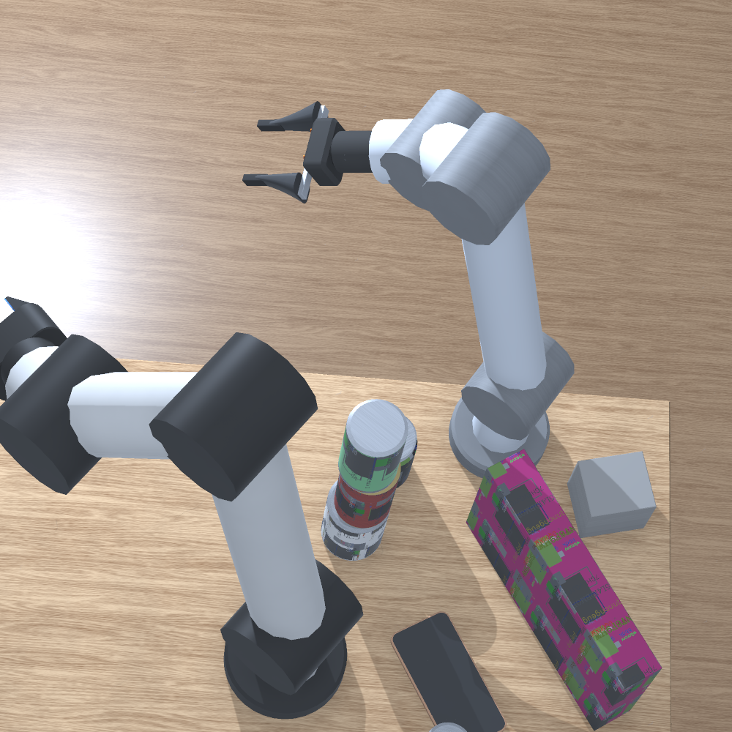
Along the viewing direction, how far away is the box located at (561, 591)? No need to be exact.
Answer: The camera is 261 centimetres from the box located at (561, 591).
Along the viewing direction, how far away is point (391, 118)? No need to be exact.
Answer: The camera is 379 centimetres from point (391, 118).
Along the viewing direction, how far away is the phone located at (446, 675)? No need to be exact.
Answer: The camera is 274 centimetres from the phone located at (446, 675).
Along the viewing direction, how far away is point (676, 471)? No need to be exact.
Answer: The camera is 360 centimetres from point (676, 471).
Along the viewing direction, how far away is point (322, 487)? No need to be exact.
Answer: The camera is 283 centimetres from point (322, 487).
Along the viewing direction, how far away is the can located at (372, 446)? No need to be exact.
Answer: The camera is 247 centimetres from the can located at (372, 446).
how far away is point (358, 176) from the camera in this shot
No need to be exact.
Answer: Its depth is about 375 centimetres.
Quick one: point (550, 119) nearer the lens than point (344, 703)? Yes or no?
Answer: no
